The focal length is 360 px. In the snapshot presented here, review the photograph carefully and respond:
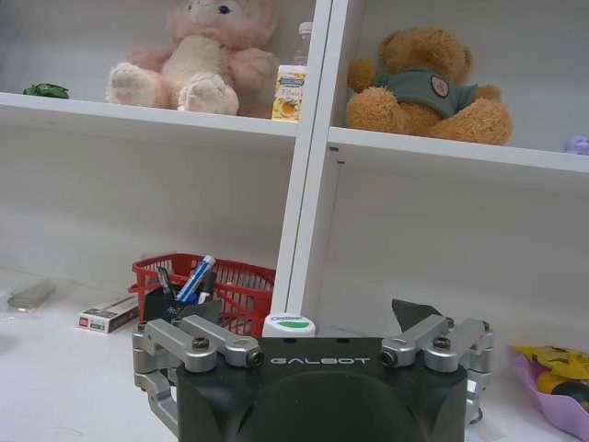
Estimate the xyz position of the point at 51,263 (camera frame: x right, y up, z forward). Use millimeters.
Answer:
(-529, -89, 794)

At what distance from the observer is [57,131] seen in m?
0.769

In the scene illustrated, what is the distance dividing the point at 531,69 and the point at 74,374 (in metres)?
0.812

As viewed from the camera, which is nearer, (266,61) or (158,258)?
(266,61)

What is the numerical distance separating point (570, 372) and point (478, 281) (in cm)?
17.4

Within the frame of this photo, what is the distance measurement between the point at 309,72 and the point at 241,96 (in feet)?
0.701

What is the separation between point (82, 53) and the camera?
75.7 centimetres

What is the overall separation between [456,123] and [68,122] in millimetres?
593

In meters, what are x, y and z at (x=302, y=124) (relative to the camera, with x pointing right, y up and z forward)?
(0.015, 0.119, 0.434)

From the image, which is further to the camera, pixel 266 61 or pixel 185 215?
pixel 185 215

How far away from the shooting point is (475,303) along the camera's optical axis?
2.040 ft

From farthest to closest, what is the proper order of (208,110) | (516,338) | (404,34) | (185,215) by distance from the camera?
(185,215) → (516,338) → (404,34) → (208,110)

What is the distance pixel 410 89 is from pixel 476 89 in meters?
0.105

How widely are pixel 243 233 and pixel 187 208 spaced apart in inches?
5.00

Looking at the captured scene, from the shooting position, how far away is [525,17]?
0.588 metres

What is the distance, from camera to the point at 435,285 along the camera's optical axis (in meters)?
0.634

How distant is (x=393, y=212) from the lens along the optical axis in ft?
2.110

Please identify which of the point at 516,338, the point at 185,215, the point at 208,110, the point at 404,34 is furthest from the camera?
the point at 185,215

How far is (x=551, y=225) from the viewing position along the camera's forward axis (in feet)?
1.942

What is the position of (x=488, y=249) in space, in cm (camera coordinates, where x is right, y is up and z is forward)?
(34.0, -4.3, 61.3)

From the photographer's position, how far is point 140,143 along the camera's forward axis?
73.4 cm

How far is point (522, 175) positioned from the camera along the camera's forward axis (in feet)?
1.491
